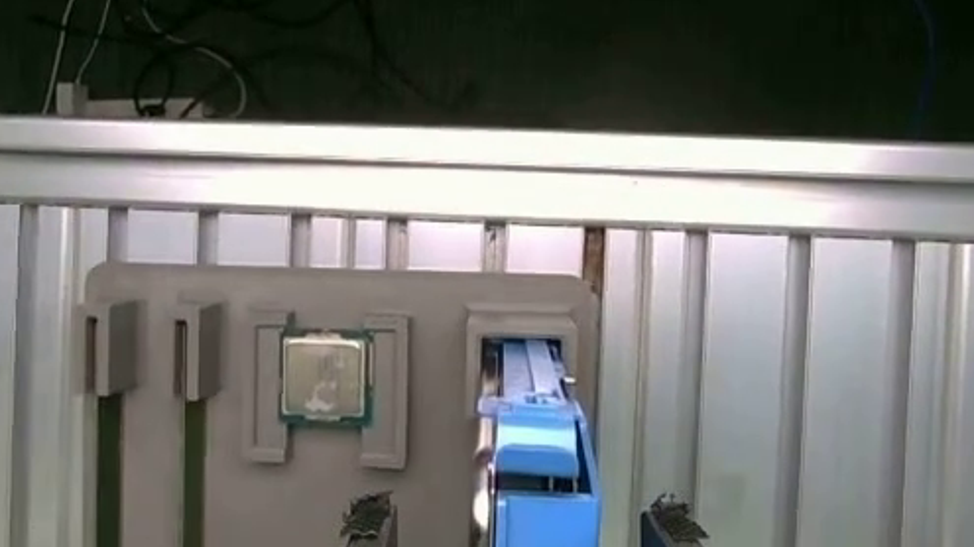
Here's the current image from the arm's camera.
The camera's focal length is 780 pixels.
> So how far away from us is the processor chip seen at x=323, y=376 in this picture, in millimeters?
299
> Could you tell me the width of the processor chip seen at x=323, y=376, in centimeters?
3.4
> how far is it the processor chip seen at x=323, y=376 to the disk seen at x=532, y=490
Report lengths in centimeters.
15.6
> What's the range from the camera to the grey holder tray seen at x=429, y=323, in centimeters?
30.7
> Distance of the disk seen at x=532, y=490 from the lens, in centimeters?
15.7
